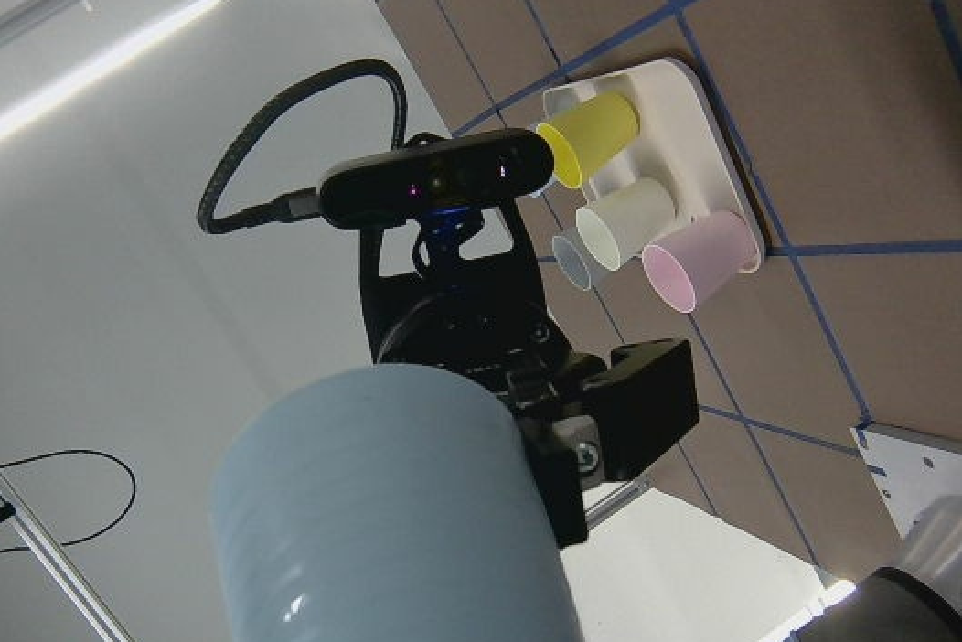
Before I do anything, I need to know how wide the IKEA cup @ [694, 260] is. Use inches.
2.6 in.

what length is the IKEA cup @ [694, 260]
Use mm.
101 mm.

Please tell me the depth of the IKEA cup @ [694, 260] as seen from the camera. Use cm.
79.0 cm.

